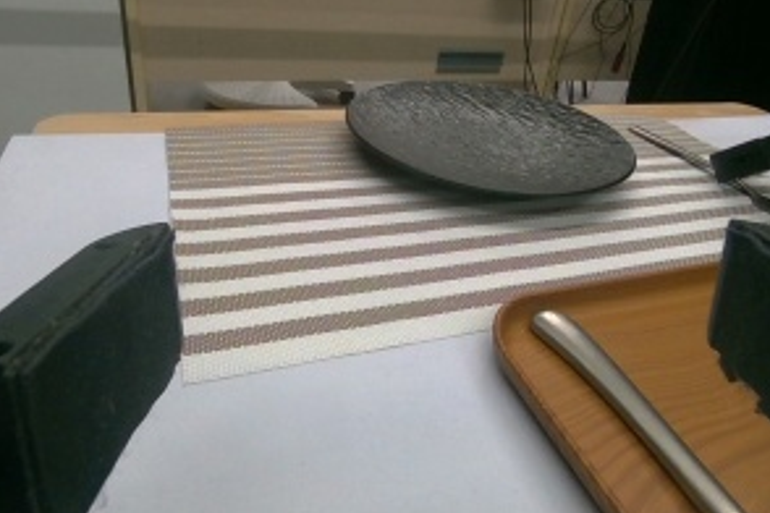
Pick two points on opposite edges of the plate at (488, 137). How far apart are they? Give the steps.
Physical size ≈ 20.2 cm
Opposite edges: (346, 118), (636, 159)
Size in the image = √((636 - 346)² + (159 - 118)²) = 293 px
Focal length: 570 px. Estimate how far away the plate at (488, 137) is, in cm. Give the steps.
Distance from the camera = focal length · physical size / size in the image = 570 · 20.2 / 293 = 39.3 cm
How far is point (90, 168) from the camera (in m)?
0.339
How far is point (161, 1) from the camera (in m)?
1.278
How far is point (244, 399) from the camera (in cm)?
20.3
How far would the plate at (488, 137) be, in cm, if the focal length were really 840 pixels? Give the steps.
Distance from the camera = focal length · physical size / size in the image = 840 · 20.2 / 293 = 57.9 cm
